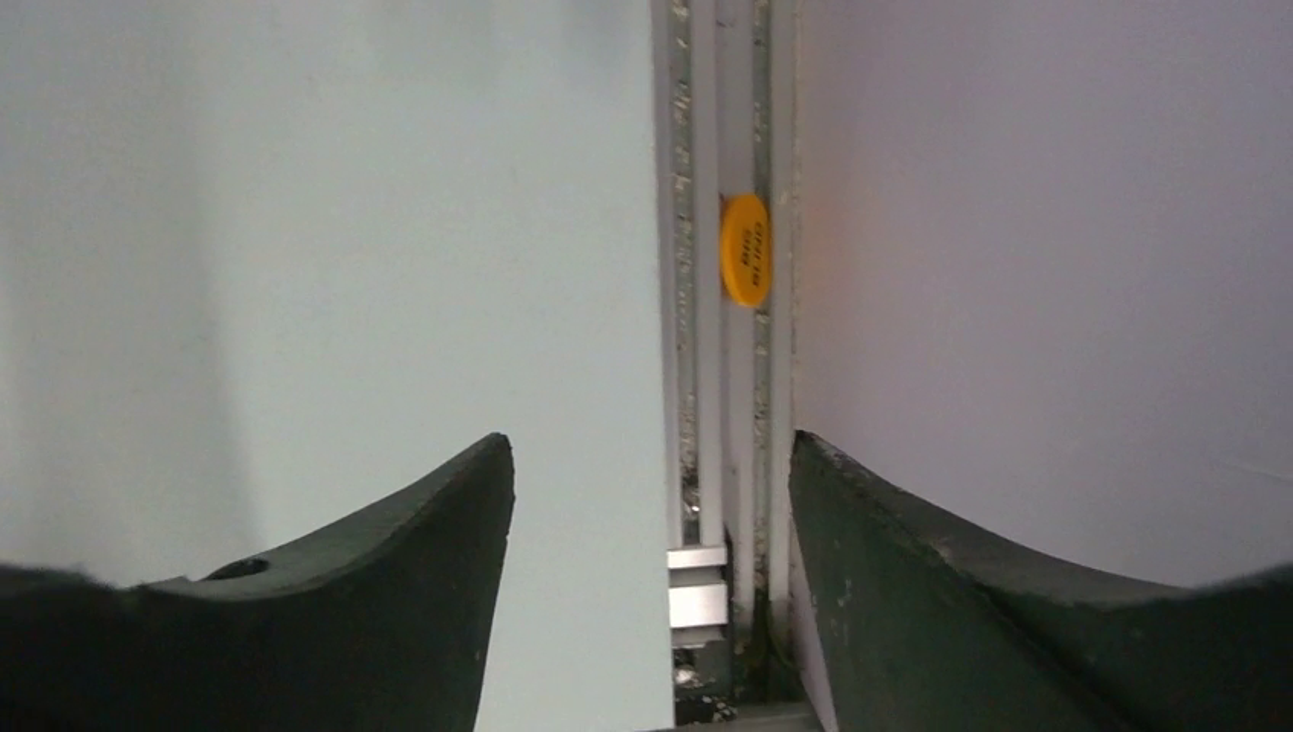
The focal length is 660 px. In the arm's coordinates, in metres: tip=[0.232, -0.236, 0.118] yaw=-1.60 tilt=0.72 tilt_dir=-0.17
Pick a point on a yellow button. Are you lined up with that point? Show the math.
Yellow button: pixel (743, 232)
Where the gripper would land if lowered vertically: (618, 366)
Offset right in the image ≈ 0.056 m
Offset up in the image ≈ 0.051 m
Image right, in the arm's axes = (cos(yaw), sin(yaw)) = (cos(-1.60), sin(-1.60)) = (-0.029, -1.000)
Image up, in the arm's axes = (-sin(yaw), cos(yaw)) = (1.000, -0.029)
Move = offset right * image right + offset up * image up = 0.056 * (-0.029, -1.000) + 0.051 * (1.000, -0.029) = (0.049, -0.057) m
Target = tip + move = (0.232, -0.236) + (0.049, -0.057) = (0.281, -0.293) m
Distance to move = sqrt(0.049^2 + (-0.057)^2) = 0.075 m
Lined up (within 0.02 m)? 0.075 >= 0.02, so no
